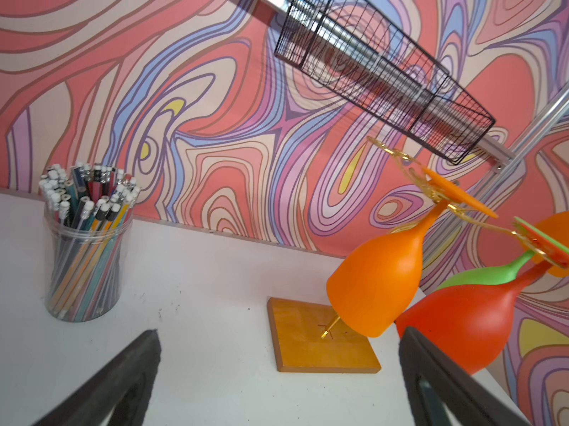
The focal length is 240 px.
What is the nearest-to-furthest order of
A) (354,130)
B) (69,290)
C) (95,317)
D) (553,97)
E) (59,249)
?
(59,249) → (69,290) → (95,317) → (354,130) → (553,97)

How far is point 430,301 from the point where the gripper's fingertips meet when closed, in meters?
0.265

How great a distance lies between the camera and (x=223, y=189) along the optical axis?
22.02 inches

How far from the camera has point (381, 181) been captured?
69.1cm

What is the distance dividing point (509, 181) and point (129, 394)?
3.260 feet

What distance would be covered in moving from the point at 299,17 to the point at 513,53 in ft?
1.824

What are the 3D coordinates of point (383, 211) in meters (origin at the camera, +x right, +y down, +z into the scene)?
(0.304, -0.006, 0.754)

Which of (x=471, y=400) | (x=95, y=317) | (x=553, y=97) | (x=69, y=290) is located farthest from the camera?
(x=553, y=97)

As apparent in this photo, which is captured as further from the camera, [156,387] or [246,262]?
[246,262]

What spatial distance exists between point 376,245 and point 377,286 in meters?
0.041

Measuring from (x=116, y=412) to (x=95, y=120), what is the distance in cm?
50.1

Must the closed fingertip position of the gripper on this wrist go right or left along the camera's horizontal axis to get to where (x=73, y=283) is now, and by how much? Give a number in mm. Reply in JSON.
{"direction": "left", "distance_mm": 249}

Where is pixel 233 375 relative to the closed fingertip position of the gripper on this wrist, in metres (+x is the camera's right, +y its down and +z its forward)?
(-0.071, 0.172, 0.254)

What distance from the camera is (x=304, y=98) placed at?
1.667 feet

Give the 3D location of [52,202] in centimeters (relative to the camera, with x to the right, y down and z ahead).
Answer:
(-22.8, -0.9, 22.3)

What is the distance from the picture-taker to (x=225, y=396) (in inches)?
12.73

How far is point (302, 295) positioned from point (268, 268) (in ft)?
0.316

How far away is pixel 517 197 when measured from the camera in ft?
2.364

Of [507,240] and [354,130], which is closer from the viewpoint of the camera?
[354,130]

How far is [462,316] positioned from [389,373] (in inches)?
11.96

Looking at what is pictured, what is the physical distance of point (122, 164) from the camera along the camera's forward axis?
464 millimetres

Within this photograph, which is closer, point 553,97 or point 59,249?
point 59,249

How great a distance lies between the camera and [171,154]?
0.483 metres

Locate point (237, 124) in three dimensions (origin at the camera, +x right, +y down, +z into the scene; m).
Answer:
(-0.099, -0.174, 0.493)

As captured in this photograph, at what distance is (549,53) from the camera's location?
1.989 feet

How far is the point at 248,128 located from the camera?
505mm

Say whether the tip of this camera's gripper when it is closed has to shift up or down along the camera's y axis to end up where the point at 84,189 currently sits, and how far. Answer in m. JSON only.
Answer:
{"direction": "up", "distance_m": 0.073}
